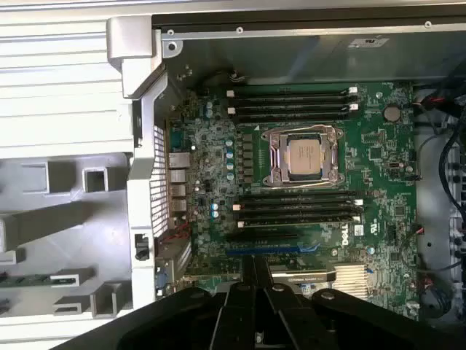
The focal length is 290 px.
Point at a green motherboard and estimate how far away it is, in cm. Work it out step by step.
Position in the image: (354, 243)
Endpoints: (186, 202), (415, 200)
Apparent span = √((415 − 186)² + (202 − 200)²) = 229 px
Real span ≈ 28.7 cm
Distance = focal length × real span ÷ apparent span = 290 × 28.7 ÷ 229 = 36.3 cm
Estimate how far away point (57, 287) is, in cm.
37.2
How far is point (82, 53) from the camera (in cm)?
37.7
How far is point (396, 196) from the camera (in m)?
0.357
